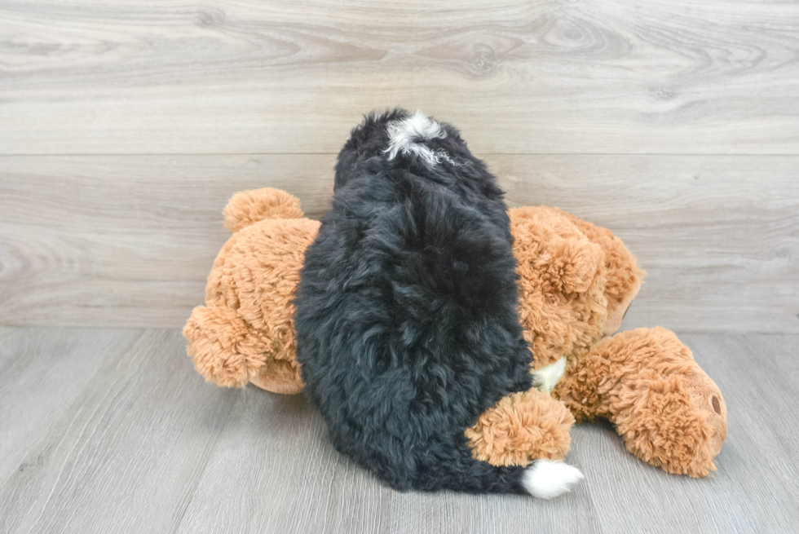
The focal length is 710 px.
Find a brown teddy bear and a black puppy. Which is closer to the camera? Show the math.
Brown teddy bear: pixel (550, 319), depth ≈ 56.2 cm
Black puppy: pixel (416, 311), depth ≈ 50.8 cm
Comparison: 50.8 < 56.2
Closer: black puppy
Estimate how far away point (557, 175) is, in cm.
70.2
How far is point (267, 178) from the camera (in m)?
0.72
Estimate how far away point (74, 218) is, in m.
0.76
